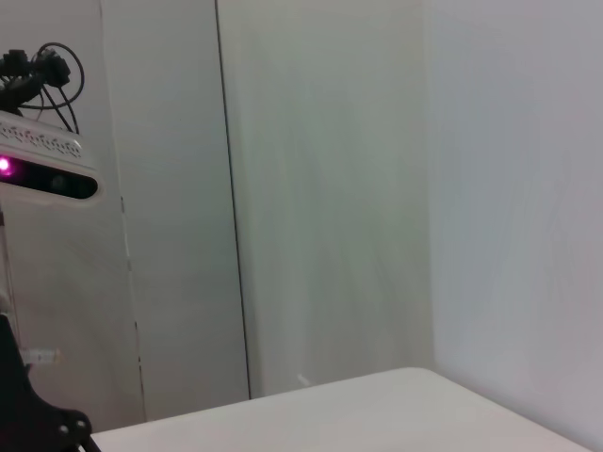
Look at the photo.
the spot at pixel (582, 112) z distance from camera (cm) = 50
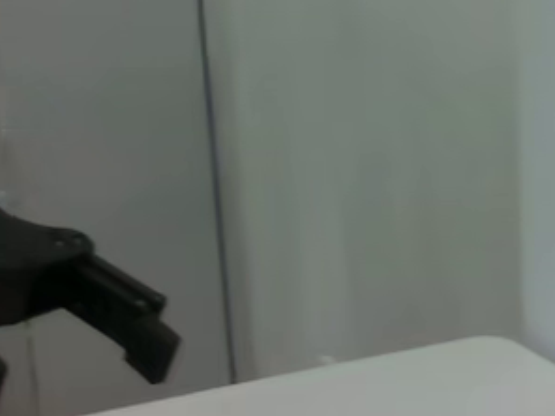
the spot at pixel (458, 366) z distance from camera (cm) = 88
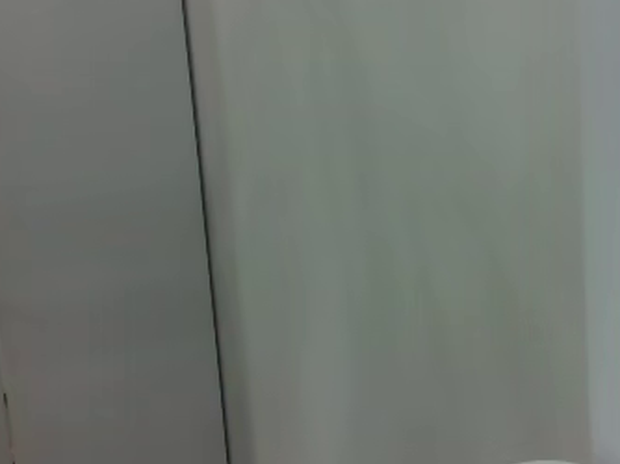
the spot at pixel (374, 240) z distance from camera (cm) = 118
